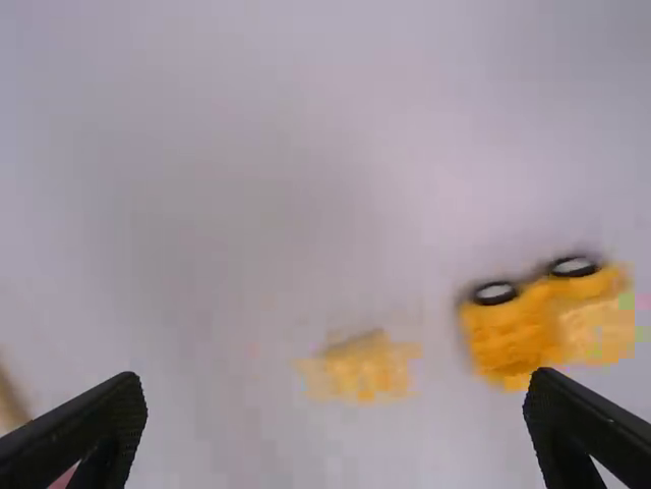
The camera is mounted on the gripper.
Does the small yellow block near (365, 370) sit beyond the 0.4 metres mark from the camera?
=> No
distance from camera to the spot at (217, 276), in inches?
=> 9.8 inches
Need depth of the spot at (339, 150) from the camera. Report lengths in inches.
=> 9.1 inches
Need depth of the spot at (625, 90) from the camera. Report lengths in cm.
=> 22.7 centimetres
